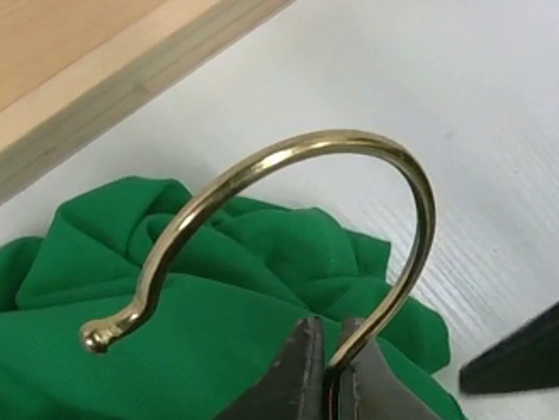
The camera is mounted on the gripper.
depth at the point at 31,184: 0.36 metres
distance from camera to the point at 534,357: 0.17 metres
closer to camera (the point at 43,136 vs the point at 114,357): the point at 114,357
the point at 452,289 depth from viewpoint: 0.36 metres
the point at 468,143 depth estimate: 0.38 metres
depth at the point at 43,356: 0.26 metres
